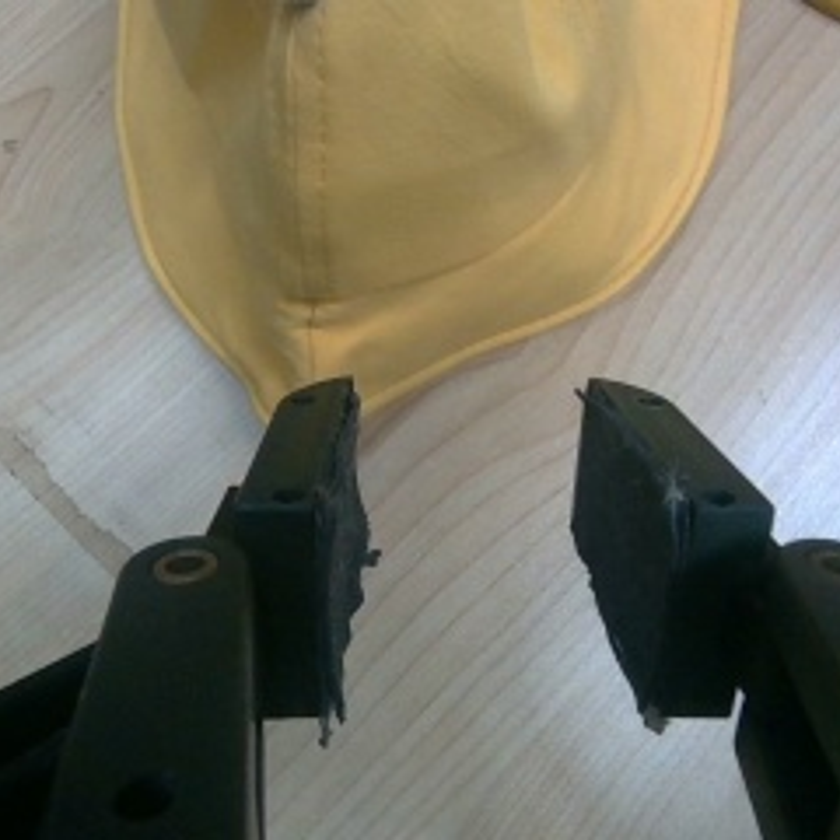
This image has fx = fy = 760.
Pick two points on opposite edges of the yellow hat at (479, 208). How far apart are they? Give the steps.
Real span ≈ 15.6 cm
Edges: (131, 208), (687, 208)
Span in the image = 687 - 131 = 556 px
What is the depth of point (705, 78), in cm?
20.8
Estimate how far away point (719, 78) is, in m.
0.209
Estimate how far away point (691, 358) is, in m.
0.208
